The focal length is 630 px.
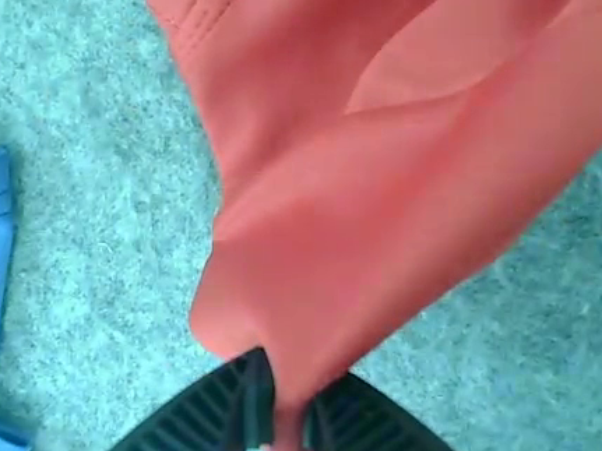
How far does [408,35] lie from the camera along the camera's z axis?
0.521 ft

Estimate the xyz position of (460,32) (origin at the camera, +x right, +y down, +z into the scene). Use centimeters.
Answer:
(3.8, -4.6, 15.3)

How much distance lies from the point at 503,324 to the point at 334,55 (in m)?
0.095

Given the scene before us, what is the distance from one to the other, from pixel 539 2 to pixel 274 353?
0.099 metres

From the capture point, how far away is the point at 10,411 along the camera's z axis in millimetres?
213

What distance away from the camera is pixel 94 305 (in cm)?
20.4

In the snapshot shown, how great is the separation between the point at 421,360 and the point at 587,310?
2.03 inches

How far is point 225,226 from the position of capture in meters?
0.170

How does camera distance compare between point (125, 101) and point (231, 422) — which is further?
point (125, 101)

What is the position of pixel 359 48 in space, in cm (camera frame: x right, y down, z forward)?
(1.5, -4.5, 16.3)

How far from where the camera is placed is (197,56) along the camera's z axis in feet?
0.550

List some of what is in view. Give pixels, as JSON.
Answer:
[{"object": "red shirt", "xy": [384, 165]}]

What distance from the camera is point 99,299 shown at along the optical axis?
203 millimetres

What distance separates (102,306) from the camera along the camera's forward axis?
204mm

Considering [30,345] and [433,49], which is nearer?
[433,49]

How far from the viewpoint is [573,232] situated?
18.4 centimetres

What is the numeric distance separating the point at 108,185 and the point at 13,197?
3.1cm

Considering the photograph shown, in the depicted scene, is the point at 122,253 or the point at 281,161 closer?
the point at 281,161
